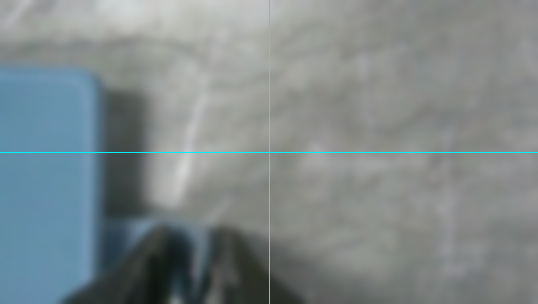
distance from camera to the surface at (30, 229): 14.8 cm.
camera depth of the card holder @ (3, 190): 14.6 cm.
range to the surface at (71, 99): 14.0 cm.
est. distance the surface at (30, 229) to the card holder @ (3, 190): 1.4 cm.
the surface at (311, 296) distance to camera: 15.5 cm.
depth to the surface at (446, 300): 15.0 cm.
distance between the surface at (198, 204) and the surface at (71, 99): 4.6 cm.
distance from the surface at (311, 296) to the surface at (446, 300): 3.6 cm.
